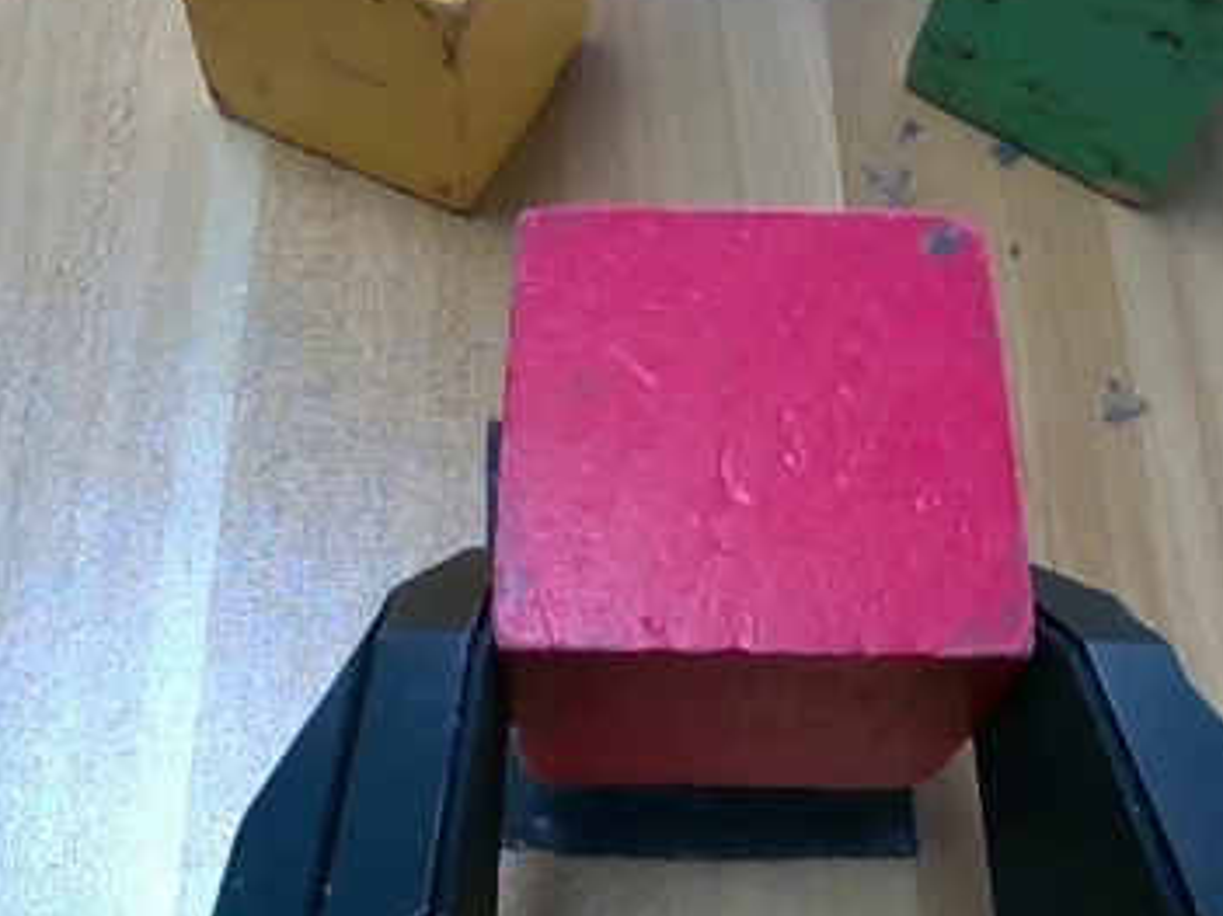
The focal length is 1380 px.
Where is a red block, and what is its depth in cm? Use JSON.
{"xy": [764, 583], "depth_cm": 10.4}
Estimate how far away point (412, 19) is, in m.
0.157
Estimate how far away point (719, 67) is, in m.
0.203
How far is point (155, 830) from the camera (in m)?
0.150
